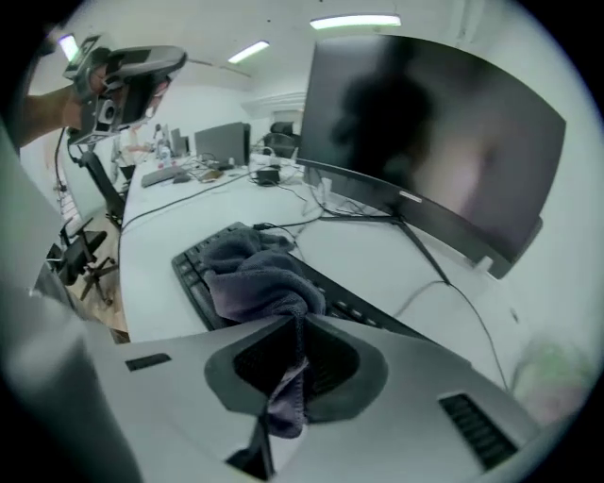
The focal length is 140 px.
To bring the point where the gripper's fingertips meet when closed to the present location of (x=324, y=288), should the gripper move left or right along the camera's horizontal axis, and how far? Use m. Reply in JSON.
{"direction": "right", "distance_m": 0.035}

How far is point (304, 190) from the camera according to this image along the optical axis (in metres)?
0.502

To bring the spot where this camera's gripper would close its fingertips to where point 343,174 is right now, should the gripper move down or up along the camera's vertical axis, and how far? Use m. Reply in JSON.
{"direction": "up", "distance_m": 0.217}

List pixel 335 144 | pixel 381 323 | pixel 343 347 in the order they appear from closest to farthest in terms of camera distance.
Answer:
pixel 343 347, pixel 381 323, pixel 335 144

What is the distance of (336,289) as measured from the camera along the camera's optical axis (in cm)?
16.4

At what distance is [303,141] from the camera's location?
328mm

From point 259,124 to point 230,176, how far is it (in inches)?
186.00

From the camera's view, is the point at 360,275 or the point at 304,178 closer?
the point at 360,275

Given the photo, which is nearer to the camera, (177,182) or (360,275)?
(360,275)

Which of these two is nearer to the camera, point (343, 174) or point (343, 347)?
point (343, 347)

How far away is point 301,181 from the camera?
1.919 ft

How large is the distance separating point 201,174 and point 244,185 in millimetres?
333

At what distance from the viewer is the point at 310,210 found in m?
0.376

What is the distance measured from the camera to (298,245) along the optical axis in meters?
0.258

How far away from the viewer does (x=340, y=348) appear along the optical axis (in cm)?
6.7

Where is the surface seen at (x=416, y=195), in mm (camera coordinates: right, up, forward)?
(237, 99, 236)

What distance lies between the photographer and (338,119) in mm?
255

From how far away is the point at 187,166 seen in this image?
769 mm

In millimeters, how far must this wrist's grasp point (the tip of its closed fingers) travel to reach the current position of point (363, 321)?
84

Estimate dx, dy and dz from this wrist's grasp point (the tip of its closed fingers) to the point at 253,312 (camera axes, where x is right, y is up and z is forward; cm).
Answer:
(-3.2, -0.4, 0.3)

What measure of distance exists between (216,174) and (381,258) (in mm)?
718

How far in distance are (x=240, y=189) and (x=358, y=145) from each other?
39.3 cm

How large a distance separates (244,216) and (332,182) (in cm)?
31.4

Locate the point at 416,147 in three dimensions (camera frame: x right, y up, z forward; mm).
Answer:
(223, 186, 197)

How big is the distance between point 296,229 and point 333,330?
0.235m

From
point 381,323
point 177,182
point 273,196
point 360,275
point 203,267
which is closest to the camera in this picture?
point 381,323

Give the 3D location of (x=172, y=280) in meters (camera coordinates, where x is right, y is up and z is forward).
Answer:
(-0.187, -0.053, 0.163)
